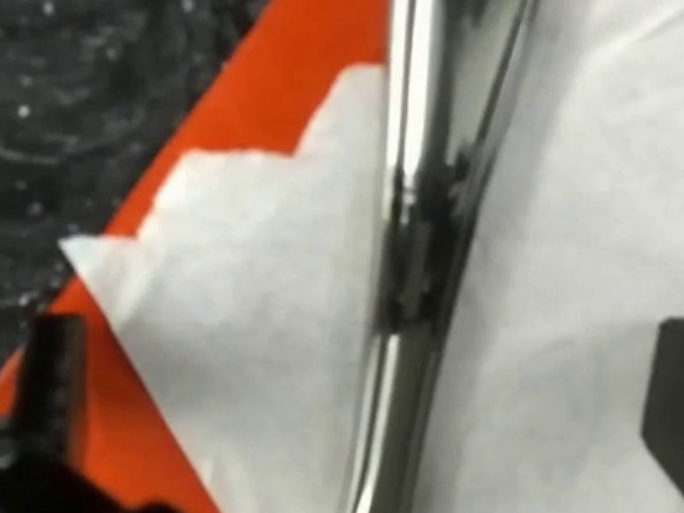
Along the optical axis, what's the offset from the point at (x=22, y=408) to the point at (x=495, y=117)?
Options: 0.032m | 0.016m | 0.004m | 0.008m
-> 0.032m
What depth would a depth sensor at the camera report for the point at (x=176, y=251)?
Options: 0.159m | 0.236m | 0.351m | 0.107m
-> 0.159m
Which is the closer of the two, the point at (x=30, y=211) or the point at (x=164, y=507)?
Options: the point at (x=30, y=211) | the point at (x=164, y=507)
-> the point at (x=164, y=507)
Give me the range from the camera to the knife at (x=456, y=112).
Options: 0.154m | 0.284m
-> 0.154m
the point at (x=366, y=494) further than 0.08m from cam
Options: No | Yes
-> Yes
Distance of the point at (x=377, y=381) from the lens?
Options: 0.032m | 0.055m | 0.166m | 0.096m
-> 0.166m
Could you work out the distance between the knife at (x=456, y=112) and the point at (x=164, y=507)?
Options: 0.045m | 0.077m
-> 0.077m
